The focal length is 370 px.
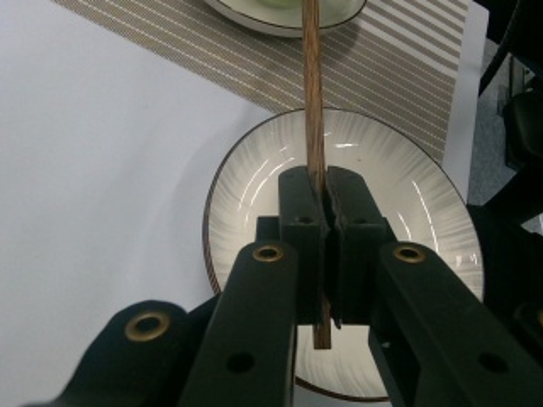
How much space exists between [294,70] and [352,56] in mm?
66

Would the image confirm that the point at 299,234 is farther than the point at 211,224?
No

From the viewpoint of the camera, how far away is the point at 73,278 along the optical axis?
20.6 centimetres

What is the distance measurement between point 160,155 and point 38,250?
8.9cm

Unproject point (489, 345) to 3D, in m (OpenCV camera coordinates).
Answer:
(0.032, 0.021, 0.052)

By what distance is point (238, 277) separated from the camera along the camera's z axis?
7.0cm

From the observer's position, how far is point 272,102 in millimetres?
292

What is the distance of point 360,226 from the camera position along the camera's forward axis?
81 millimetres

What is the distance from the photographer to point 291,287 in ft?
0.219

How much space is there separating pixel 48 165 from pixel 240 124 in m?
0.126

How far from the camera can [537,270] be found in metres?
0.371

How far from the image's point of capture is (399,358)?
7.1cm

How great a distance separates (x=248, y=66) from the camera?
0.300 m

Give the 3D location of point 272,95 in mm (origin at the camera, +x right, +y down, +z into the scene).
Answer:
(1, -86, 295)

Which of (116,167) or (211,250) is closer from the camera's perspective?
(211,250)

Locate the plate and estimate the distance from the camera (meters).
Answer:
(248, 178), 0.231 meters

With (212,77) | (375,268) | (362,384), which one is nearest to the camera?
(375,268)

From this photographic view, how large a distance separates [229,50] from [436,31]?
244 millimetres

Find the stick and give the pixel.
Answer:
[313, 109]
